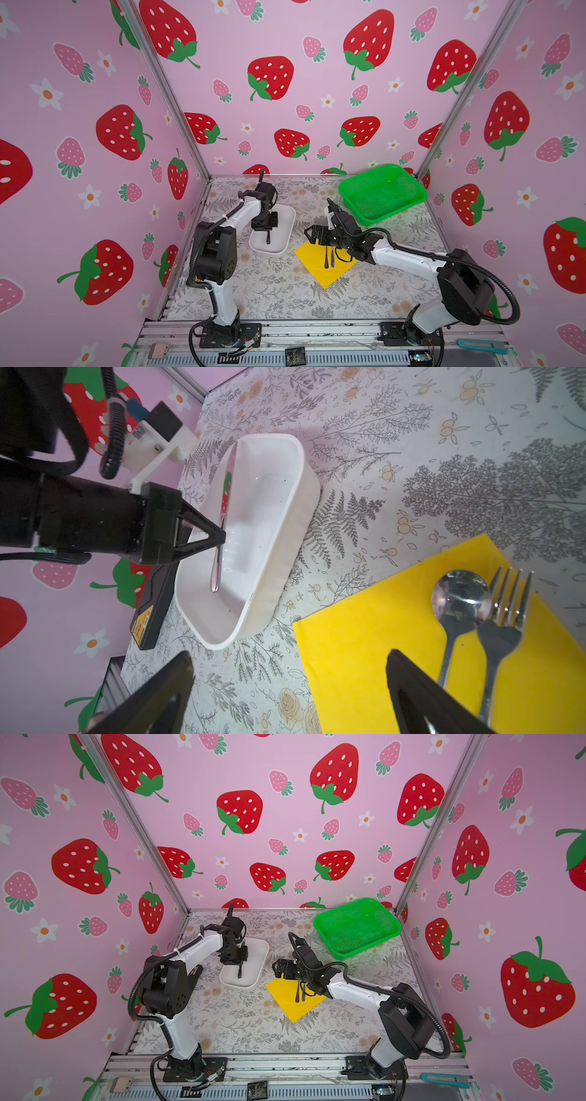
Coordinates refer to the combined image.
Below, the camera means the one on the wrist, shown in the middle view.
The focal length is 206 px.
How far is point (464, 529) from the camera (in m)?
0.174
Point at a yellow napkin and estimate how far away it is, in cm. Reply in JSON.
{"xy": [380, 653], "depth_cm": 18.7}
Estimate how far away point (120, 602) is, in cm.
53.0
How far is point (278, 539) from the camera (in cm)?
21.1
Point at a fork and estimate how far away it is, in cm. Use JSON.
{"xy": [507, 611], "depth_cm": 14.7}
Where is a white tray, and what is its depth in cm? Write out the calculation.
Location: (300, 519)
Endpoints: (203, 645), (287, 434)
Size in pixels = sqrt((287 - 203)^2 + (645 - 434)^2) = 227 px
Real size: about 24.1 cm
Distance = focal length * real size / size in pixels = 206 * 24.1 / 227 = 21.9 cm
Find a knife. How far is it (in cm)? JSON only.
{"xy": [226, 493], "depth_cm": 29.3}
